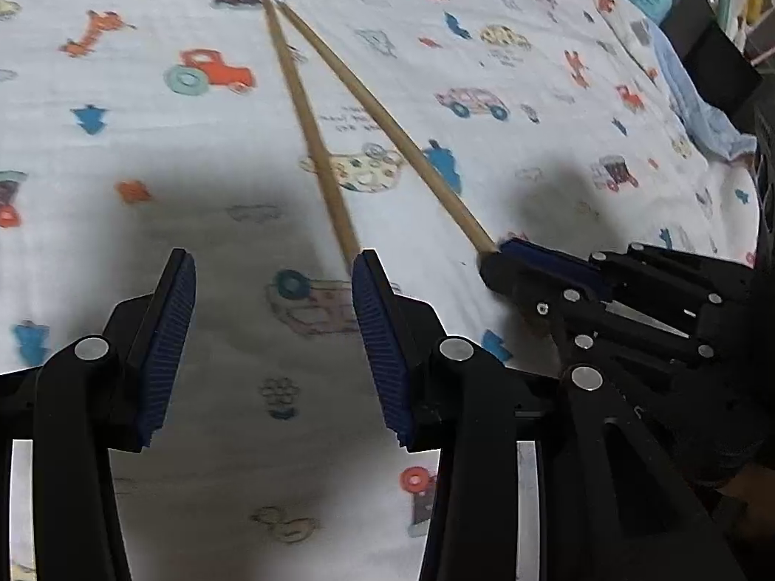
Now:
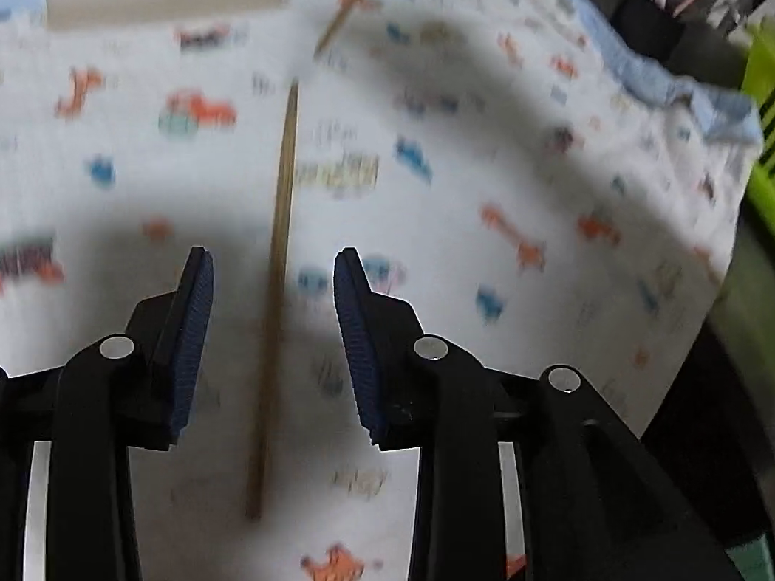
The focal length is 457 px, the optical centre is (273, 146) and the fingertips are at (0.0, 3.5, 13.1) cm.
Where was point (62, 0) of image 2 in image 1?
out of view
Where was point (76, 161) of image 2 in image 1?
[71, 103]
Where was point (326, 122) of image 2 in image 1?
[354, 107]
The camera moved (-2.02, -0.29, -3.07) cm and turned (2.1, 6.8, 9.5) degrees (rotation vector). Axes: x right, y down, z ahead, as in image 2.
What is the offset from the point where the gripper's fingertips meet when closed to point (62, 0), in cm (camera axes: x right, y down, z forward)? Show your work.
In image 1: out of view, so can't triangulate
Depth ≈ 28.1 cm
Right of the camera ≈ -14.7 cm
Down from the camera ≈ -10.1 cm
Offset = (right, down, depth) - fingertips = (-14.7, -10.1, 28.1) - (0.0, 3.5, 13.1) = (-14.7, -13.6, 15.0) cm
Would closing now pinch that exact spot? no
